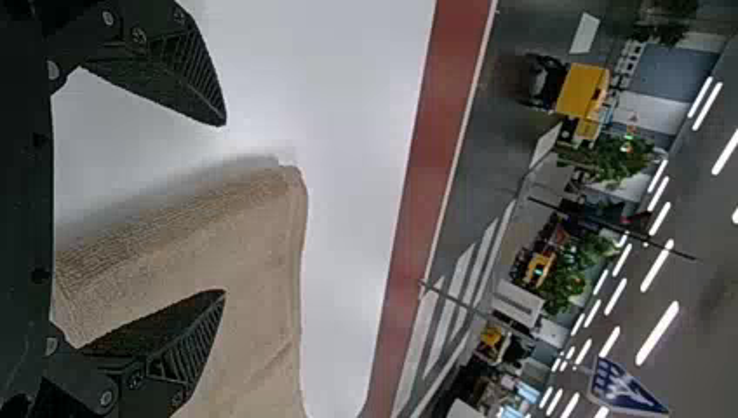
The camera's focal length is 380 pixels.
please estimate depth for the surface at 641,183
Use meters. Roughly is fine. It's roughly 10.6m from the lens.
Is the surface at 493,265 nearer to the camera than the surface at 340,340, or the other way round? The surface at 340,340.
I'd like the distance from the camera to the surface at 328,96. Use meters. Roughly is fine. Close to 0.3m.
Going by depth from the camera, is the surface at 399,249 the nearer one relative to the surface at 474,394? Yes
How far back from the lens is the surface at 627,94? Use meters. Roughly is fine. That's 11.8m.
